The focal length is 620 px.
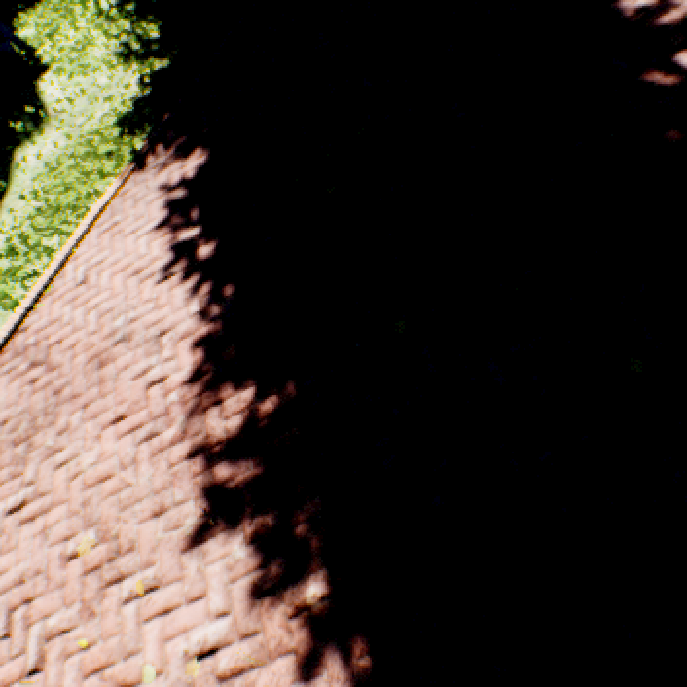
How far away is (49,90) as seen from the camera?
9515 mm

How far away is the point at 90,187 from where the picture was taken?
8.08m

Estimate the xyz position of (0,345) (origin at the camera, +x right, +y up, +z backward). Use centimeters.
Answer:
(-361, 5, -692)

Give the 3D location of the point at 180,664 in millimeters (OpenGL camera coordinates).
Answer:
(-944, -1851, -3992)

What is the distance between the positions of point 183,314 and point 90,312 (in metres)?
1.38

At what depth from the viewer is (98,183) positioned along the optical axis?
8.00 metres

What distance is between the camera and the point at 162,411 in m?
5.16

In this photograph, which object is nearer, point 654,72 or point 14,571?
point 654,72

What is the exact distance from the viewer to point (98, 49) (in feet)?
31.9

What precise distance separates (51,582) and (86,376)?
5.88 ft

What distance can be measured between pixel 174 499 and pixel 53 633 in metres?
1.16

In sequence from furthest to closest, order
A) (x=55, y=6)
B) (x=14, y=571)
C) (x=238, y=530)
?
1. (x=55, y=6)
2. (x=14, y=571)
3. (x=238, y=530)

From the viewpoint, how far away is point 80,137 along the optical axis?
29.7 ft

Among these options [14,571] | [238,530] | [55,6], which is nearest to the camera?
[238,530]

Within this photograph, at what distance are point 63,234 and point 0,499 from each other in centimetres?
340

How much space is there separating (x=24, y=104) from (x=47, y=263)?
3776mm

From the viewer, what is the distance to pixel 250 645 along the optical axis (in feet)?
12.5

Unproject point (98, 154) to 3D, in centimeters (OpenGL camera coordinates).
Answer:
(-331, 263, -847)

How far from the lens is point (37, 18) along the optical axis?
1113cm

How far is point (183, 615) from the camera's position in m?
4.14

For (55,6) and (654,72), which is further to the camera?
(55,6)

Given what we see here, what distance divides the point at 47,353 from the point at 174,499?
8.95ft

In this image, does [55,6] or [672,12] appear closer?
[672,12]
